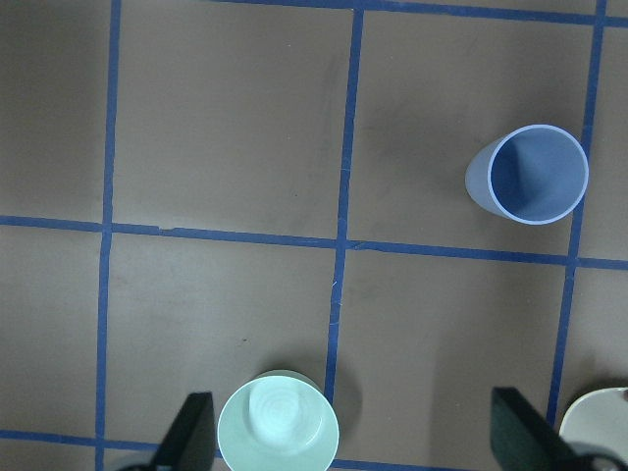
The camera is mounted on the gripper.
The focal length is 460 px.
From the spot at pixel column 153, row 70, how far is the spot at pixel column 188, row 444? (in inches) 16.9
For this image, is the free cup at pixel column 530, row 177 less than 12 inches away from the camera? No.
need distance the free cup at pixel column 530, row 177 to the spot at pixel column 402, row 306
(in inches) 7.0
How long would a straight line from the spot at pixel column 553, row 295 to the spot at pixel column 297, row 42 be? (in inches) 14.4
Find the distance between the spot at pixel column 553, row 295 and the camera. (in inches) 18.5
